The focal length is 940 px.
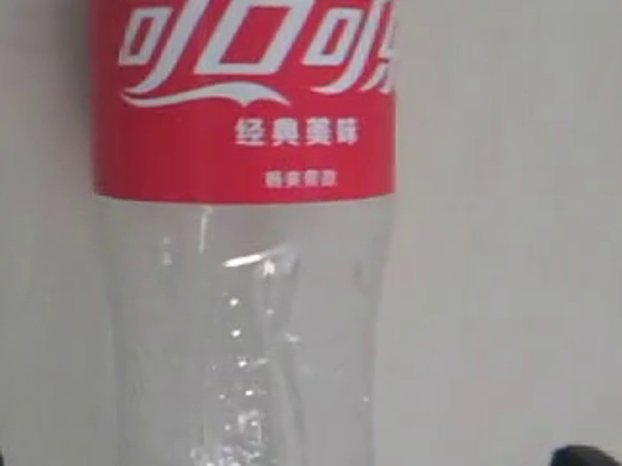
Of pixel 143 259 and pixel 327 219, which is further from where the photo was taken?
pixel 327 219

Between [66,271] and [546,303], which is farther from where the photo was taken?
[546,303]

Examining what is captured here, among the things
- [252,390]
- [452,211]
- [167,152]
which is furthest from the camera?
[452,211]

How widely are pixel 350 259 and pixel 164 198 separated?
9.2 centimetres

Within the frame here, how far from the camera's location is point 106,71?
17.3 centimetres

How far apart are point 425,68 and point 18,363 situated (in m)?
0.131

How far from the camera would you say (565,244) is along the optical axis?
0.959 ft

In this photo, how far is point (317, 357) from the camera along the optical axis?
0.817ft

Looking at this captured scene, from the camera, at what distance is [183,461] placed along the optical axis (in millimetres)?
231

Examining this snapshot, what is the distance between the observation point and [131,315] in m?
0.221

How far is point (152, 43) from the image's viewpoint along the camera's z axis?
16.5cm

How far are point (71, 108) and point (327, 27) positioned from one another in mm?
71

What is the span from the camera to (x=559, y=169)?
0.288 m

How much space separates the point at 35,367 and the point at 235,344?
5.0cm

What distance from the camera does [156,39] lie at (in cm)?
16.5

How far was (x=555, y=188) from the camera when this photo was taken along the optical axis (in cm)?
28.8

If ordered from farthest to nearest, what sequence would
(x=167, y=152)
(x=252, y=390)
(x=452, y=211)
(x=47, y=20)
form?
(x=452, y=211) > (x=252, y=390) > (x=47, y=20) > (x=167, y=152)

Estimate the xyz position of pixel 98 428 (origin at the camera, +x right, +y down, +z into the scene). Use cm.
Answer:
(-5.0, 4.6, 21.9)

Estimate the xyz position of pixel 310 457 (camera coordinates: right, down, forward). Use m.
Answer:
(0.000, 0.060, 0.250)

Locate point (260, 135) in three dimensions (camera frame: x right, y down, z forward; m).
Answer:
(-0.009, -0.017, 0.166)

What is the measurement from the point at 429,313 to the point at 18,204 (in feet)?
0.390

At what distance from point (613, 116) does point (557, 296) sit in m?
0.059

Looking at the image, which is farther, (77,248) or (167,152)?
(77,248)
